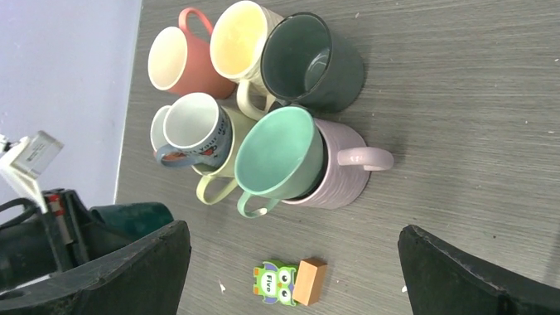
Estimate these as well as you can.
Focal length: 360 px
Does the brown block at 313,268 stretch wider than 7 cm? -> No.
What would the brown block at 313,268 measure tip to tip (centimetres)? Roughly is fine. -> 6 cm.
How far from the camera would you say the brown block at 313,268 is (centimetres)? Roughly is fine. -> 42 cm.
